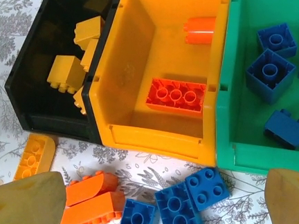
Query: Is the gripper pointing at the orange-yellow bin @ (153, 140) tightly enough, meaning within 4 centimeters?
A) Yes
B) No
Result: B)
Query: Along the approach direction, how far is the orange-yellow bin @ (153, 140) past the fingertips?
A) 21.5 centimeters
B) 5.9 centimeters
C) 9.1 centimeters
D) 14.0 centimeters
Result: D)
